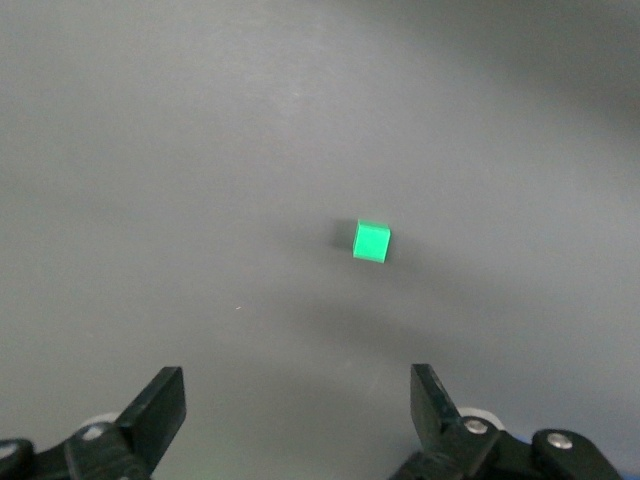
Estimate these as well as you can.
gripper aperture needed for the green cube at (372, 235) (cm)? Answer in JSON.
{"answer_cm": 3.8}
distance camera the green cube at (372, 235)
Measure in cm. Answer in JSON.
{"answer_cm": 44.6}
